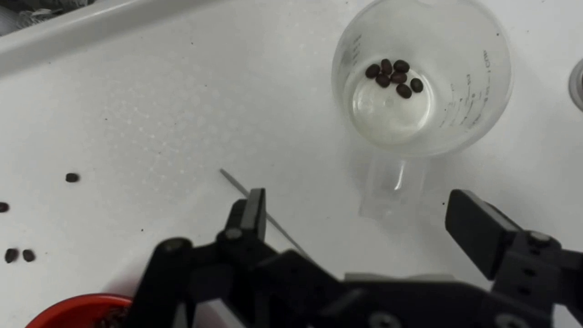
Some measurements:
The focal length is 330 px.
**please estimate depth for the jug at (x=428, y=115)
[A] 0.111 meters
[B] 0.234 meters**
[B]

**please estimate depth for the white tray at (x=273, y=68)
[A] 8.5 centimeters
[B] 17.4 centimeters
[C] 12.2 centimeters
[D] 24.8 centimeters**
[D]

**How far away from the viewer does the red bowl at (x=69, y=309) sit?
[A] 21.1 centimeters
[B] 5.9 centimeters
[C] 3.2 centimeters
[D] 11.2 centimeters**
[A]

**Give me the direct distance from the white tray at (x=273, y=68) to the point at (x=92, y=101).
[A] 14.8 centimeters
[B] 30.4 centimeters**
[A]

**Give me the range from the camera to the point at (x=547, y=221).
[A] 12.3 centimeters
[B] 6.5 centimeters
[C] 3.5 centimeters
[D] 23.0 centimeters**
[D]

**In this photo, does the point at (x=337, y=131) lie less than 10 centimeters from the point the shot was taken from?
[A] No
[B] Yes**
[A]

